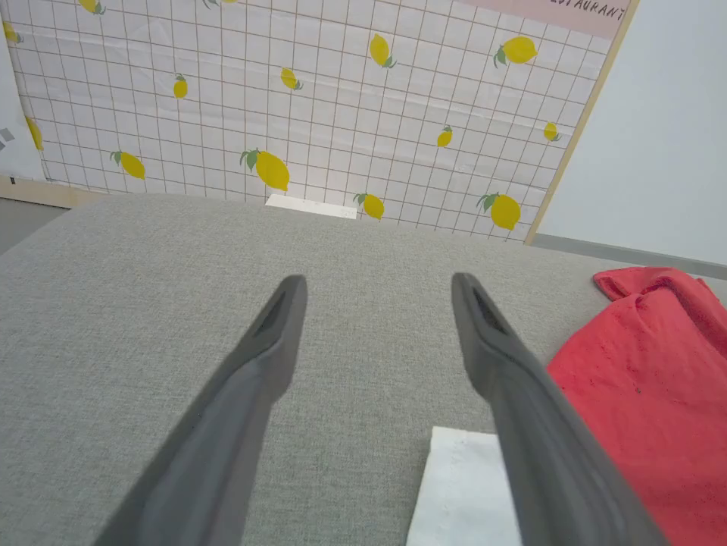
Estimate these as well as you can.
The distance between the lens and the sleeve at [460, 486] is 0.178 metres.
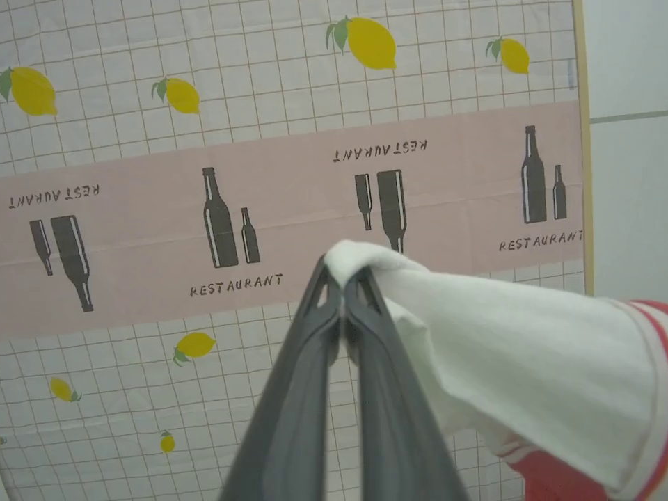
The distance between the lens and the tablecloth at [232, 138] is 0.583 metres.
